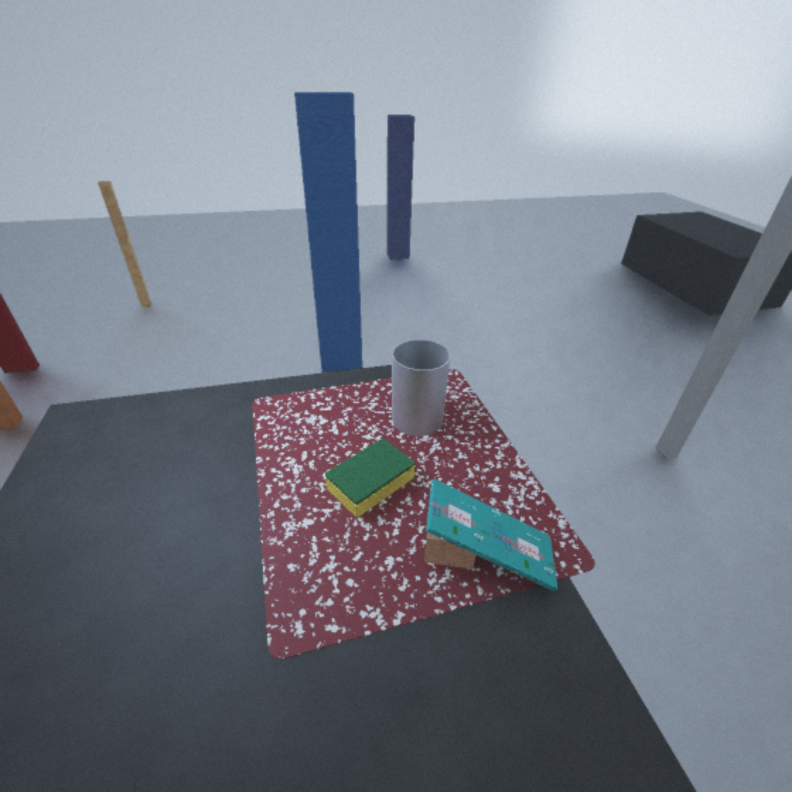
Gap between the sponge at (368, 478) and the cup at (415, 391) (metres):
0.06
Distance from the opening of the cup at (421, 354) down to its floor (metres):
0.13
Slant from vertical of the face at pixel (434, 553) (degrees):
0
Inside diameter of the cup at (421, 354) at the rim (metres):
0.08
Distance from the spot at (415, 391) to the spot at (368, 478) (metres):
0.15
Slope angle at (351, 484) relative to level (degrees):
1
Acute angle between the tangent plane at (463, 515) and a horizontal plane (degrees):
27
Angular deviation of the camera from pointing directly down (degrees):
53
